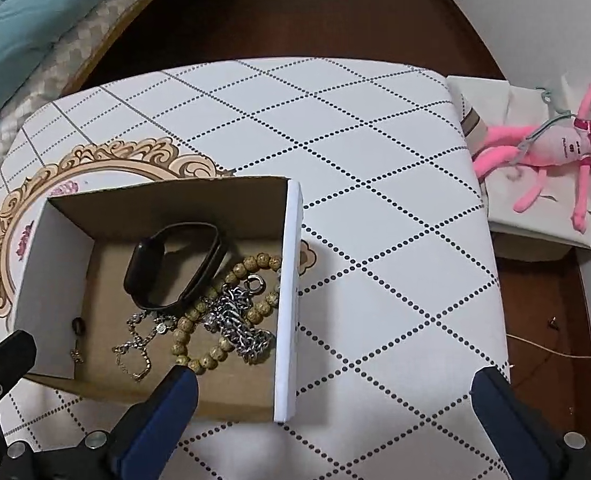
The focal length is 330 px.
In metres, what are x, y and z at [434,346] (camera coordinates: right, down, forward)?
(0.091, 0.069, 0.196)

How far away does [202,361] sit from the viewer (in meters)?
0.192

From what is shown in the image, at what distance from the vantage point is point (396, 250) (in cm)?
22.6

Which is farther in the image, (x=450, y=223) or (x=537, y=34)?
(x=537, y=34)

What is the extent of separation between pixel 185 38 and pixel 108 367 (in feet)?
4.418

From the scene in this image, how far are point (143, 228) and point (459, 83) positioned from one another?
0.751 meters

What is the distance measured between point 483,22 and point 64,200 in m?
1.405

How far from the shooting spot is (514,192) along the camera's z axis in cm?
53.0

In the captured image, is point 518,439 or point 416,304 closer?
point 518,439

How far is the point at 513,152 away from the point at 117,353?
70.4 cm

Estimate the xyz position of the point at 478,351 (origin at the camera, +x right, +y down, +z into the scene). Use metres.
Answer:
(0.123, 0.074, 0.190)

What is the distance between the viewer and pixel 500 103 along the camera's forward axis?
2.018 feet

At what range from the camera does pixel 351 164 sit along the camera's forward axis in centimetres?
26.0

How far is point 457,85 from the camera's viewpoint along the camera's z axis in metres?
0.654

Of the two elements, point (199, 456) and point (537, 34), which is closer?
point (199, 456)

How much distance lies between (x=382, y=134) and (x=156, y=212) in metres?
0.194

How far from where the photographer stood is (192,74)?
1.072ft

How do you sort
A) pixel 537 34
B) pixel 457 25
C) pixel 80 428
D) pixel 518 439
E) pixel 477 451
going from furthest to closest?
pixel 457 25 > pixel 537 34 > pixel 80 428 > pixel 477 451 > pixel 518 439

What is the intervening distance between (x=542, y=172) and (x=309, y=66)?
56.6 cm

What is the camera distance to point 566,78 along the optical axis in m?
0.537

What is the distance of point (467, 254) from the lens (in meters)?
0.221

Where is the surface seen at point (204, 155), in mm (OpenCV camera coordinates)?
(-79, -74, 273)

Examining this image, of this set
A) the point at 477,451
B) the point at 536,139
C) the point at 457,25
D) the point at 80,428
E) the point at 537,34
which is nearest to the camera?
the point at 477,451
